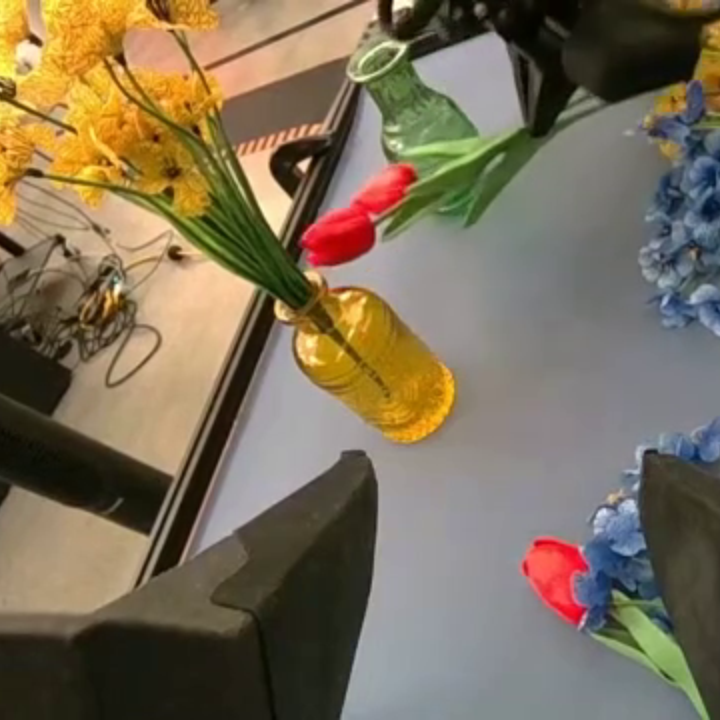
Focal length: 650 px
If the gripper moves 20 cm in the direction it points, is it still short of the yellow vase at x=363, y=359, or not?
Yes.
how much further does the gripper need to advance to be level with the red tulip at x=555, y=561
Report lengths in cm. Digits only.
16.2
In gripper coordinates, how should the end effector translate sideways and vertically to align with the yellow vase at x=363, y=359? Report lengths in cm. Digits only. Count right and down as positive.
[-6.1, 6.6]
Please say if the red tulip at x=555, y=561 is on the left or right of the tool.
right
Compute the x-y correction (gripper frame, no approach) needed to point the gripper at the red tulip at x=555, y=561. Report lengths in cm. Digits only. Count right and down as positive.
[3.8, 13.7]
